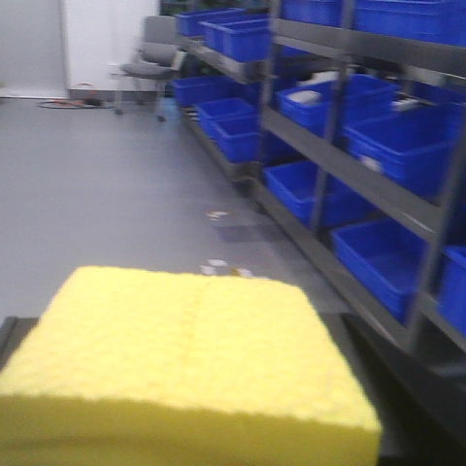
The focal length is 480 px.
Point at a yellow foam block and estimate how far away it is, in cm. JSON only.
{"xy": [145, 368], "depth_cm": 7.7}
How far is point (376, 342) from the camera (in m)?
0.107
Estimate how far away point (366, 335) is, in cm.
11.0
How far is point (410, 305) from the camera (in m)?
1.525
